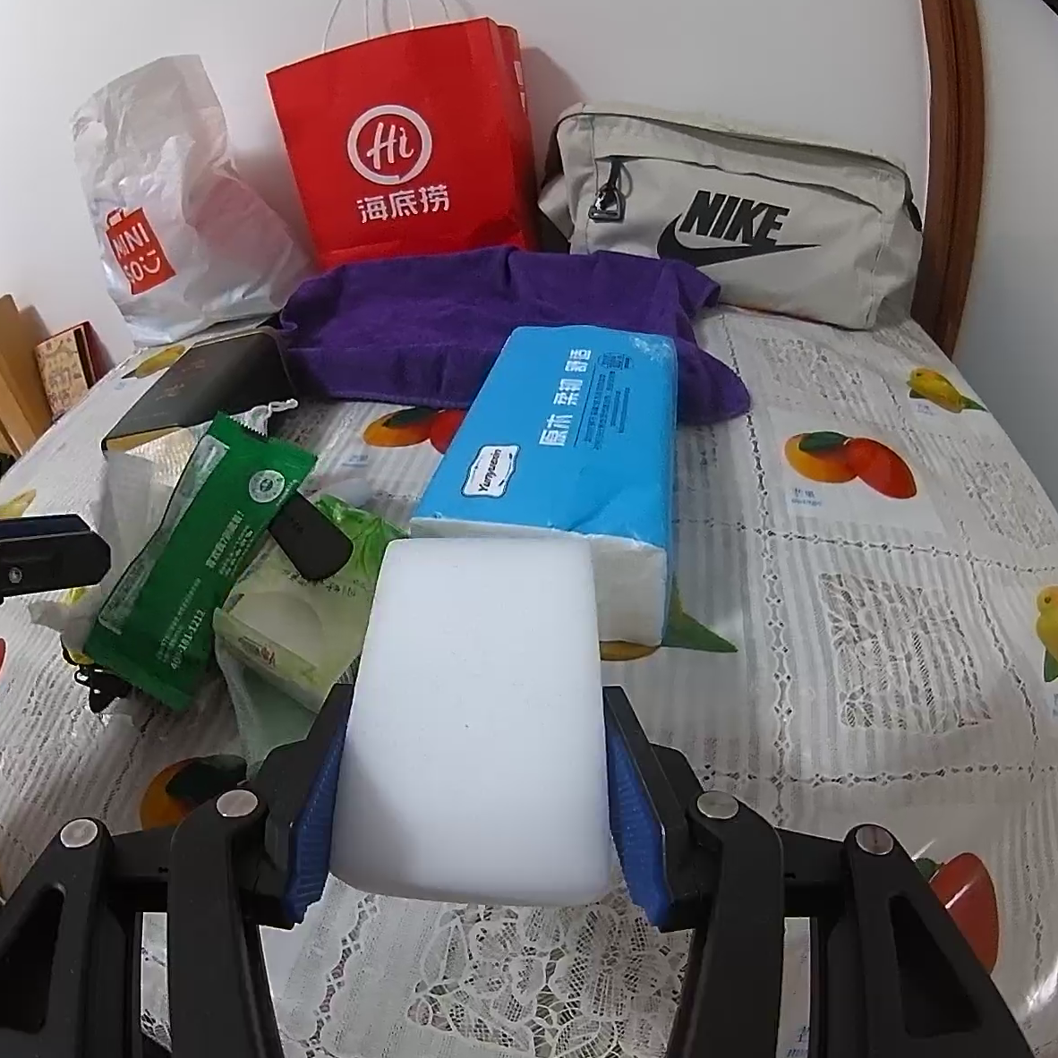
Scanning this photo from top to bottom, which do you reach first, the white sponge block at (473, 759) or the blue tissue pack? The blue tissue pack
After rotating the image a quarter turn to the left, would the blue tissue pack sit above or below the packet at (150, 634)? Above
